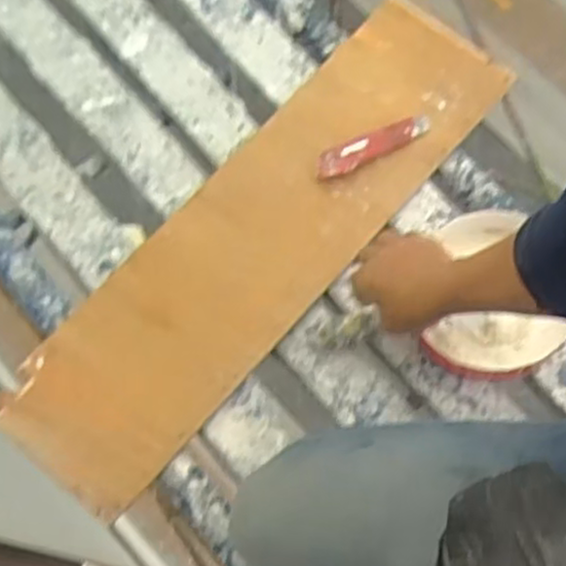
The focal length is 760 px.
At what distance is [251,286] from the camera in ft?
2.757

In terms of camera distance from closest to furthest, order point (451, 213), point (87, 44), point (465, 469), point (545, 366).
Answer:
point (465, 469) < point (545, 366) < point (451, 213) < point (87, 44)

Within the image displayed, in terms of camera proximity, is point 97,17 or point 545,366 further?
point 97,17

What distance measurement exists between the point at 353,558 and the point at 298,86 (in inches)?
23.64

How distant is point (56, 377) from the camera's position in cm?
80.1

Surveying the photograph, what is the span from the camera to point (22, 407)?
2.583ft

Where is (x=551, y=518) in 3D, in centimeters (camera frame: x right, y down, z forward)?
(8.7, 7.5, 23.2)

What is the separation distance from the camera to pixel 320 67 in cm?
96.0

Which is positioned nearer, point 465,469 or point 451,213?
point 465,469

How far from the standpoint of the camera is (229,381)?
795 mm

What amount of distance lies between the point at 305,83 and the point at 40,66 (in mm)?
317

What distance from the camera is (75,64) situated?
98.4 centimetres

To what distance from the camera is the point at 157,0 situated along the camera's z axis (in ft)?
3.320

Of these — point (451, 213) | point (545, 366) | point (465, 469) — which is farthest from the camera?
point (451, 213)

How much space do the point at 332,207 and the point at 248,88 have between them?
0.189 metres

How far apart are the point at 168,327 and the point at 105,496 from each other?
191 mm

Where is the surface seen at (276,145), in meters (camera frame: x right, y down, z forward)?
(-0.006, -0.153, 0.908)

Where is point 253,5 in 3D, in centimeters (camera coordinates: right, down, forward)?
(-3.3, -33.3, 100.2)

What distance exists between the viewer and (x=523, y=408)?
781mm

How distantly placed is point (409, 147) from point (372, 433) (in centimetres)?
41.0

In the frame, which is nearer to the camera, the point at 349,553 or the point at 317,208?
the point at 349,553

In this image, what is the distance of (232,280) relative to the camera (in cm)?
84.2

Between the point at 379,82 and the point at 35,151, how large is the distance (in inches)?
16.08
